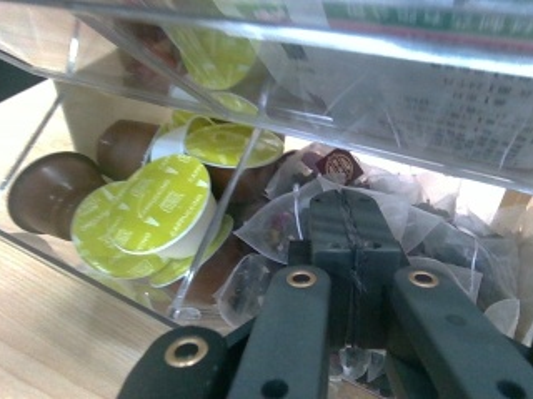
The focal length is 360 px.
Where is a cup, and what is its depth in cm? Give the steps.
Position in the image: (50, 187)
Edge pixels: (28, 231), (77, 153)
Span in the image = sqrt((77 - 28)^2 + (231 - 153)^2) = 92 px
Physical span: about 4.9 cm
Distance = focal length * physical span / span in the image = 360 * 4.9 / 92 = 19.2 cm
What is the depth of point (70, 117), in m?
0.213
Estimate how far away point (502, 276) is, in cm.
15.5
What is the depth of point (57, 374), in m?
0.205
